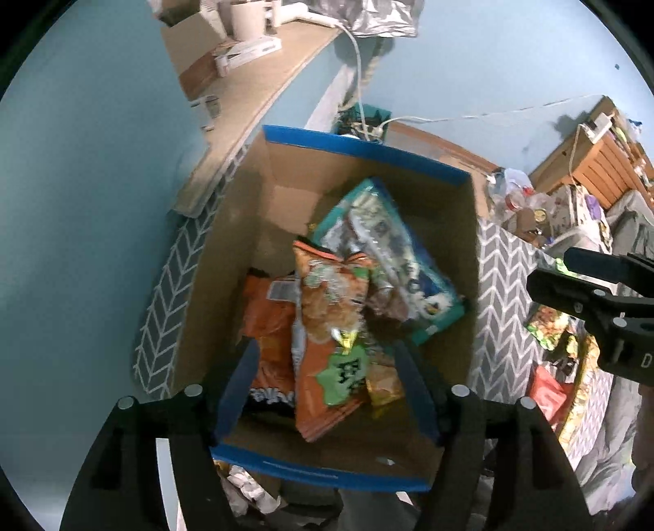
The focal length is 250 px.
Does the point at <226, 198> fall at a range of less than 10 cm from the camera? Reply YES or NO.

NO

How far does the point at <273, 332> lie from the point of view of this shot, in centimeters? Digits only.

20

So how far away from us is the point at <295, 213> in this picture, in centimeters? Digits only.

31

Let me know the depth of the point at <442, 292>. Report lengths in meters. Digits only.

0.19

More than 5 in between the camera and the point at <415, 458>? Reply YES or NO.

YES

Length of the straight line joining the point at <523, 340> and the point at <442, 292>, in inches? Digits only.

9

